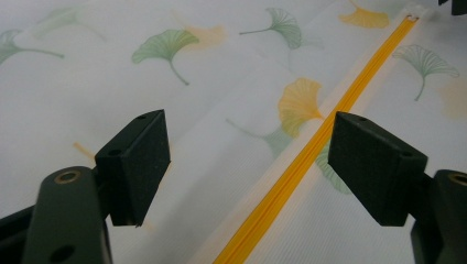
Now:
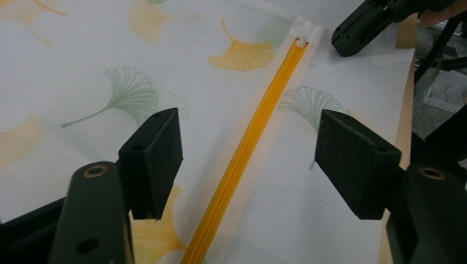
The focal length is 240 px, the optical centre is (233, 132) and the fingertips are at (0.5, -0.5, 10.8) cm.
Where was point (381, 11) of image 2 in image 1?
out of view
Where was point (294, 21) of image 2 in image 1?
[406, 3]
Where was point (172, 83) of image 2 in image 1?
[311, 25]
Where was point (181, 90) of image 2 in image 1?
[317, 32]
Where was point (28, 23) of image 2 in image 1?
out of view
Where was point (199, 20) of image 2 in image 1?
out of view
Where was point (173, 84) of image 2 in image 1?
[312, 26]
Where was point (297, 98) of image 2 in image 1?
[409, 52]
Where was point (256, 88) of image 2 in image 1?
[375, 40]
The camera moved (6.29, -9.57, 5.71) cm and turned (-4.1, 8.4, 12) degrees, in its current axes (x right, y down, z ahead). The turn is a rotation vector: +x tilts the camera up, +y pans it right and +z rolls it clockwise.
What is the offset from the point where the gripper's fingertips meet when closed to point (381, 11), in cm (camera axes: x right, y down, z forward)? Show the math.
Match in image 1: out of view, so can't triangulate
Depth by eye: about 17.6 cm
Right of the camera: about 11.0 cm
Down from the camera: about -9.0 cm
From the fingertips = (right, down, depth) - fingertips = (11.0, -9.0, 17.6) - (0.5, -0.5, 10.8) = (10.5, -8.5, 6.8) cm
Would the fingertips close on that exact spot? no
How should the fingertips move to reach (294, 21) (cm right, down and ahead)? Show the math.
Match in image 1: (406, 3)
Lens distortion: small
With the camera's turn undone = (406, 3) rotated by (4.1, -8.4, -12) degrees = (334, -37)
Parallax in y = -37 - 21 = -58 px
Pixels from centre = -37 - 132 = -169 px
Depth = (focal length * move down - pixels from centre * move ahead) / parallax = (240 * (-9.57) - (-169) * 5.71) / (-58) = (-2296.8 - (-964.99)) / (-58) = -1331.81 / (-58) = 23.0 cm
Right of the camera = (x - centre x) * depth / focal length = (294 - 233) * 23.0 / 240 = 5.8 cm
Down from the camera = (y - centre y) * depth / focal length = (21 - 132) * 23.0 / 240 = -10.6 cm
From the fingertips = (right, down, depth) - fingertips = (5.8, -10.6, 23.0) - (0.5, -0.5, 10.8) = (5.3, -10.1, 12.2) cm
Would the fingertips close on that exact spot? no
